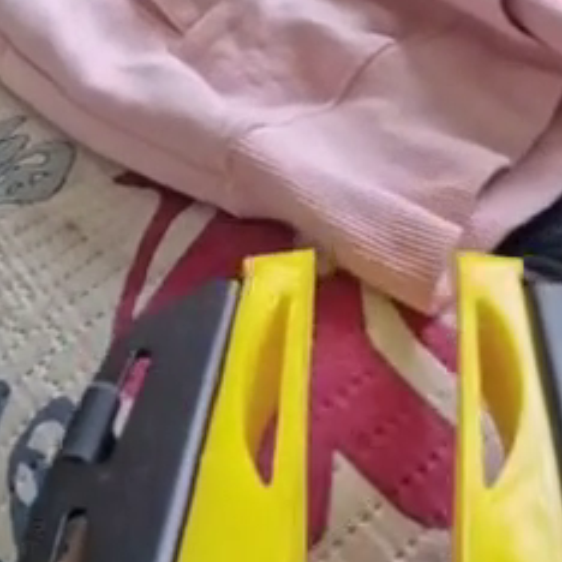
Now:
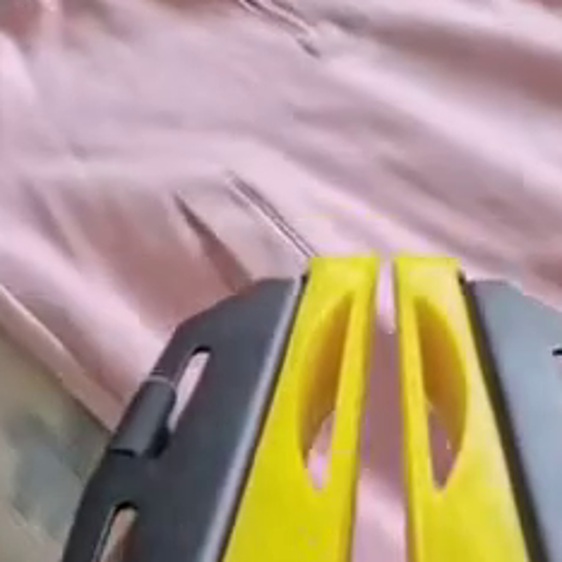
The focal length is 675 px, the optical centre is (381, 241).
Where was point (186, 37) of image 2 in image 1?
out of view
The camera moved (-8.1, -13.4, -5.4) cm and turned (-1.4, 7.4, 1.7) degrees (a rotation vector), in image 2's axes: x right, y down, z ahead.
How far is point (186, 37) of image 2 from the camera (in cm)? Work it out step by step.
Match in image 1: out of view, so can't triangulate
Depth ≈ 57.0 cm
